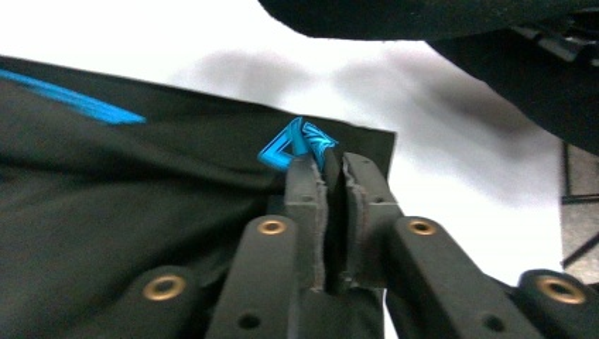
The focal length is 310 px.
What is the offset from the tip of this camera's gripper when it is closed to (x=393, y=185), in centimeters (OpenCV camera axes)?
(3.8, 0.1, 4.3)

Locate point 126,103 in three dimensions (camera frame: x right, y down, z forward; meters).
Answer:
(-0.087, -0.033, 0.154)

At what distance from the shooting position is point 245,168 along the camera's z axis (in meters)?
0.140

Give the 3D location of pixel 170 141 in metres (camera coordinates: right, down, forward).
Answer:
(-0.061, -0.013, 0.144)

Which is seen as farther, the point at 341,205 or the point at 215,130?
the point at 215,130

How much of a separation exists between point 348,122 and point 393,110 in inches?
1.12

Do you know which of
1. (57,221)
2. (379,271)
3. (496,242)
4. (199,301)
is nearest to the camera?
(199,301)

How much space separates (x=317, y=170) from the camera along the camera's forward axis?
0.101 meters

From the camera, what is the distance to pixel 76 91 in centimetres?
15.4

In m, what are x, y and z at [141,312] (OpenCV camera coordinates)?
(-0.027, 0.025, 0.052)

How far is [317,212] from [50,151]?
108 millimetres

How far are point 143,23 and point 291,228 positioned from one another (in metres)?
0.175

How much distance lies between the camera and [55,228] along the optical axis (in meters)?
0.108

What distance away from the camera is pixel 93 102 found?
153 millimetres

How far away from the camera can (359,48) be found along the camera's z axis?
0.624 feet

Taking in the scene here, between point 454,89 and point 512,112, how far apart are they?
0.121 feet

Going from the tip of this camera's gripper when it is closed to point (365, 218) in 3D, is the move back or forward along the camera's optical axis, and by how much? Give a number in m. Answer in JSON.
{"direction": "back", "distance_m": 0.034}

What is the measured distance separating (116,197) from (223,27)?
120 mm

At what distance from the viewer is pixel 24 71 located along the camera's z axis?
154 mm

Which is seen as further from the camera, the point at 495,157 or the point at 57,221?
the point at 495,157

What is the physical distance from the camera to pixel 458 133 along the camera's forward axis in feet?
0.568

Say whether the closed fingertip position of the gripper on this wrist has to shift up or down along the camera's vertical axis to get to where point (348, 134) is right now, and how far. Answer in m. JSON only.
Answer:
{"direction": "up", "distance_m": 0.025}

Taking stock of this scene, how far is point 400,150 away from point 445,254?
0.108 metres

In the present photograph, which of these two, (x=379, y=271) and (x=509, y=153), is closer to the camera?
(x=379, y=271)

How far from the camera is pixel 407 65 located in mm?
189

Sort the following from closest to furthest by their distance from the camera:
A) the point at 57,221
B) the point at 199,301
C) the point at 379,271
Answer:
the point at 199,301
the point at 379,271
the point at 57,221

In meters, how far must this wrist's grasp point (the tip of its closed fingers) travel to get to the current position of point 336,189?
0.018
